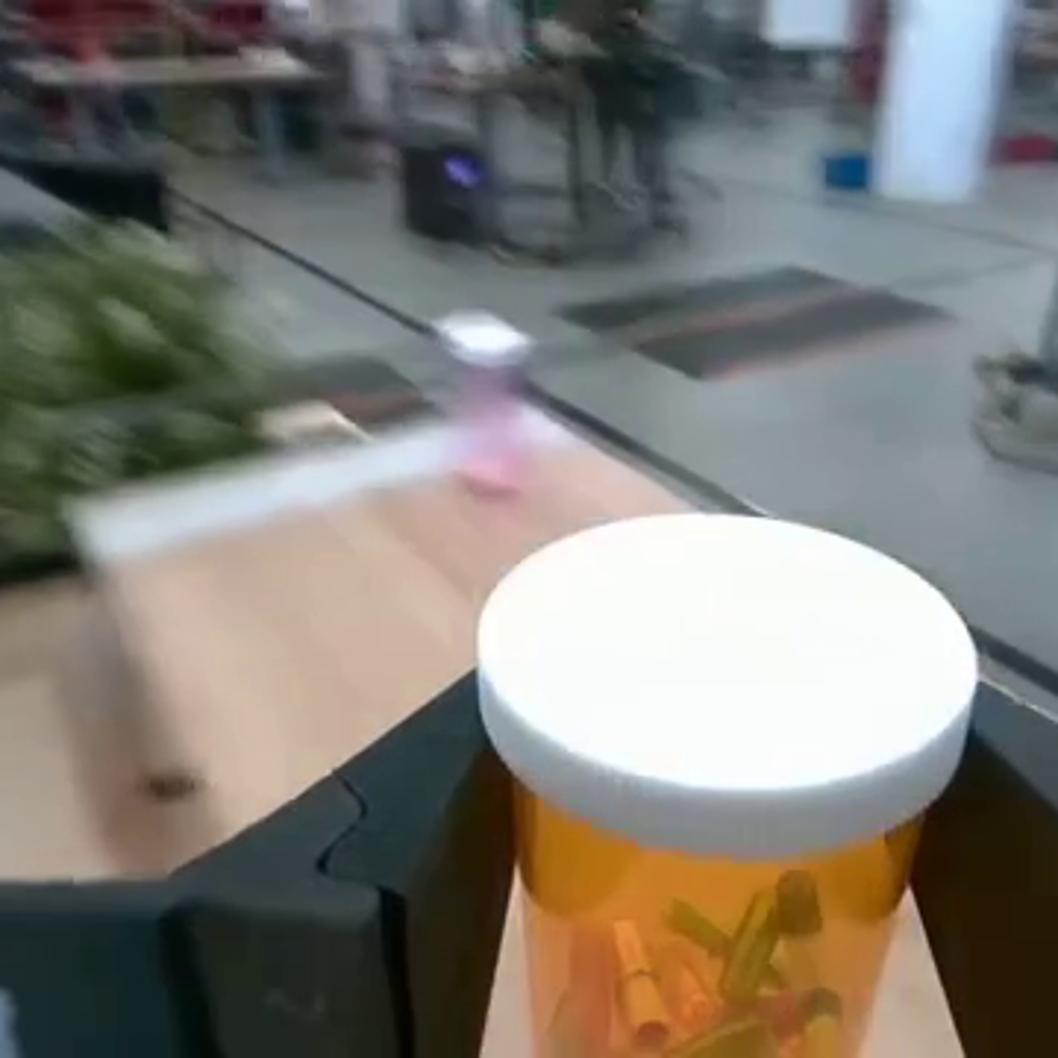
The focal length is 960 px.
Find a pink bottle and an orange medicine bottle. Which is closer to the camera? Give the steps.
Pink bottle: at (489, 348), depth ≈ 35.4 cm
Orange medicine bottle: at (730, 662), depth ≈ 8.2 cm
Depths: 8.2 < 35.4
Closer to the camera: orange medicine bottle
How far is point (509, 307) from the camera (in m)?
4.039
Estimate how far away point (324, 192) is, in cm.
556.0
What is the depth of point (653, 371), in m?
3.454
